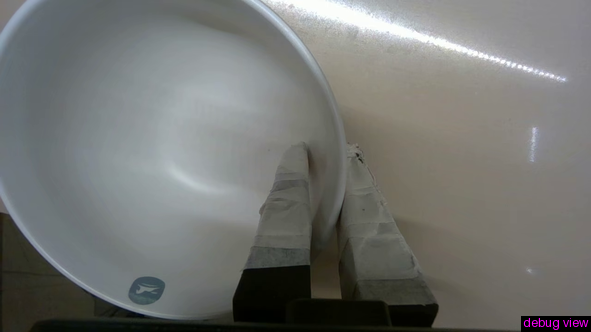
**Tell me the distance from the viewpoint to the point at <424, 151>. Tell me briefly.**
The camera is 20.2 centimetres from the point at <424, 151>.

